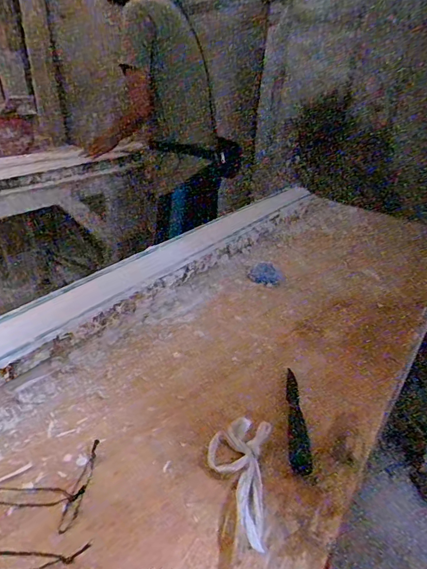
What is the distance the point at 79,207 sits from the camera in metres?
1.781

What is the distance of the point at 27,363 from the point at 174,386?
23.1 centimetres

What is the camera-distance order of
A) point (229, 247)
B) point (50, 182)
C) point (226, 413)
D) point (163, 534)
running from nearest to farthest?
point (163, 534) < point (226, 413) < point (229, 247) < point (50, 182)

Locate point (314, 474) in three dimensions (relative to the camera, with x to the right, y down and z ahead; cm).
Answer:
(12.8, 24.1, 51.7)

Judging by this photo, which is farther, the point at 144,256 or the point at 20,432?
the point at 144,256

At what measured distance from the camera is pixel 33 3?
1908 mm

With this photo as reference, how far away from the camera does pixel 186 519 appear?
460 mm

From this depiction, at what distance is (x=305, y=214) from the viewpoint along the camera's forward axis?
1182mm

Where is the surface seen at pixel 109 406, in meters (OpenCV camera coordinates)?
(-0.151, 0.178, 0.596)

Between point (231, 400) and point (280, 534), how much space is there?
0.644ft

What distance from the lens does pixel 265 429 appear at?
553mm

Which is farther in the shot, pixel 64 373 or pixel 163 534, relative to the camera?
pixel 64 373

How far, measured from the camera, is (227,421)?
0.571 meters

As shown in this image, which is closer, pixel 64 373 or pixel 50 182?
pixel 64 373

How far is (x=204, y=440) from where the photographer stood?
21.55 inches

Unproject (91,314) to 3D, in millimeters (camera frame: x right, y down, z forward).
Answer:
(-215, 53, 720)

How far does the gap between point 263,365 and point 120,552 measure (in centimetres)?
34.8

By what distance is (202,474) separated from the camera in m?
0.502

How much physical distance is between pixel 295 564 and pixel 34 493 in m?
0.299

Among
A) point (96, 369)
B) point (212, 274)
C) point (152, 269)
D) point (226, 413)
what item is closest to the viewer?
point (226, 413)

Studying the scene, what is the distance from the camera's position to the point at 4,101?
178.7cm

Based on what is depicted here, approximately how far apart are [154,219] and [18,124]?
75.5cm
